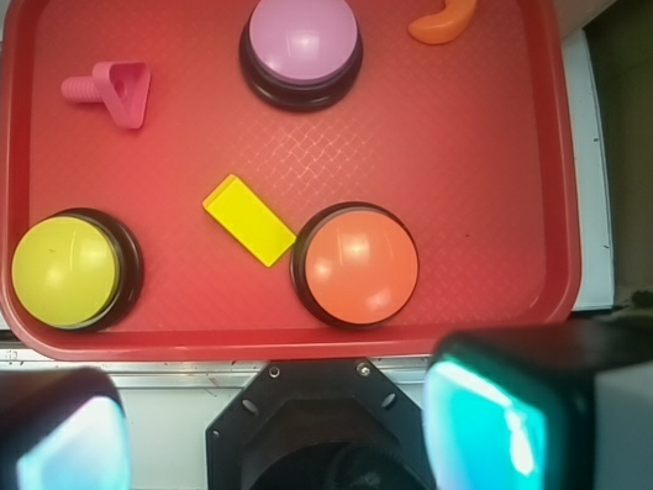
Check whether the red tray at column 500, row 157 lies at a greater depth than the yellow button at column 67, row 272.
yep

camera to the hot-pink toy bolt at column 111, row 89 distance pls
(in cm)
26.1 cm

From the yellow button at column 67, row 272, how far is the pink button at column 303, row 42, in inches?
8.4 in

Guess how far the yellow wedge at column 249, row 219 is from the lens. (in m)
0.282 m

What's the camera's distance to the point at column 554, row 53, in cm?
31.0 cm

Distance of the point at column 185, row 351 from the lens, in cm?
26.6 cm

